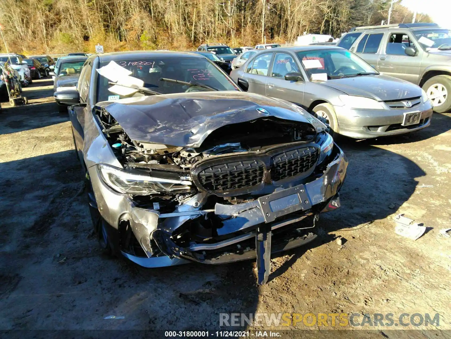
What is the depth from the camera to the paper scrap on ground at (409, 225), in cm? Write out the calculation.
Opposite edges: (393, 218), (424, 232)
Actual size parallel to the image plane: about 34.2 cm
Size in the image = sqrt((424 - 393)^2 + (232 - 218)^2) = 34 px
Focal length: about 320 px
Depth = focal length * actual size / size in the image = 320 * 34.2 / 34 = 321.9 cm
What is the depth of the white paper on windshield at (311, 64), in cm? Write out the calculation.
Opposite edges: (303, 64), (321, 63)
Actual size parallel to the image plane: about 34.5 cm
Size in the image = sqrt((321 - 303)^2 + (64 - 63)^2) = 18 px
Depth = focal length * actual size / size in the image = 320 * 34.5 / 18 = 613.3 cm
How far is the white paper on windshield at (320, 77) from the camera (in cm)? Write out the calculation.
Opposite edges: (310, 77), (327, 77)
Actual size parallel to the image plane: about 31.7 cm
Size in the image = 327 - 310 = 17 px
Depth = focal length * actual size / size in the image = 320 * 31.7 / 17 = 596.7 cm
